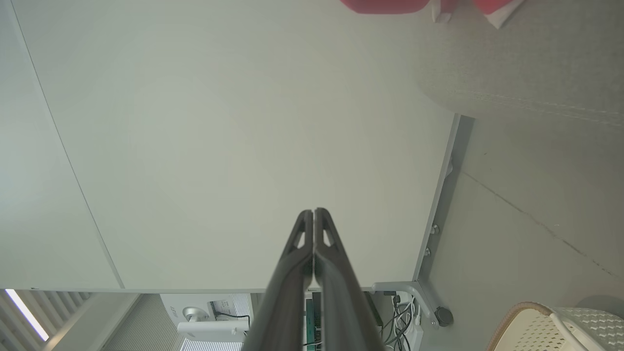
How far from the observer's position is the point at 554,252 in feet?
1.449

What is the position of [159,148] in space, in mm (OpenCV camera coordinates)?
(-415, -76, 664)

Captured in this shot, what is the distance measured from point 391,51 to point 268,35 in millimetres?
309

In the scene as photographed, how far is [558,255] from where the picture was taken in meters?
0.433

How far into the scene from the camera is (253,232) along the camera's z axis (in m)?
0.787

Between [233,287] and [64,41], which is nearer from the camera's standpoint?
[64,41]

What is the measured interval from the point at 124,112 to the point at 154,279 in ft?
1.868

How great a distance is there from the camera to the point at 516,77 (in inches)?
7.56

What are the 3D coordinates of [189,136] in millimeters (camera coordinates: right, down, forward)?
(-327, -108, 658)

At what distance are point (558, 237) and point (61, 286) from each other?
1429 mm

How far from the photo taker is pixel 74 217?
72.7 cm

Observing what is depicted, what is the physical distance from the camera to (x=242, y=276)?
853 mm

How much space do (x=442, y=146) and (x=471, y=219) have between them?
8.80 inches

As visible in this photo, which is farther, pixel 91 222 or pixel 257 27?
pixel 91 222

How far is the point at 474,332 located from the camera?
665mm

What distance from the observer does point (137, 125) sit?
2.084 ft

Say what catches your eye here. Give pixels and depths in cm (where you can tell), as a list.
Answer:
- clothing (385, 5)
- basket (560, 326): 30.3 cm
- seat (526, 63)
